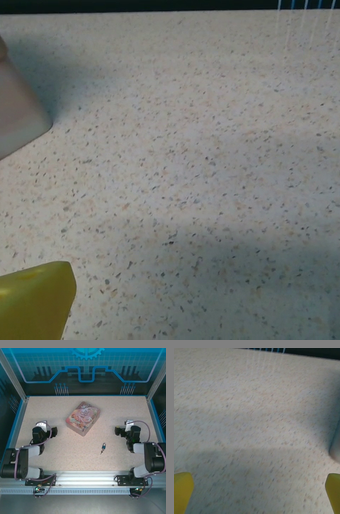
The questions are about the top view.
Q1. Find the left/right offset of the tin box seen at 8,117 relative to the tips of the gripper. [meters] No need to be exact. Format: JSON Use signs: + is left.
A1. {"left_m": 0.16}

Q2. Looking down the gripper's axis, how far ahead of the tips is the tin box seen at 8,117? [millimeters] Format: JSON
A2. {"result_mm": 147}

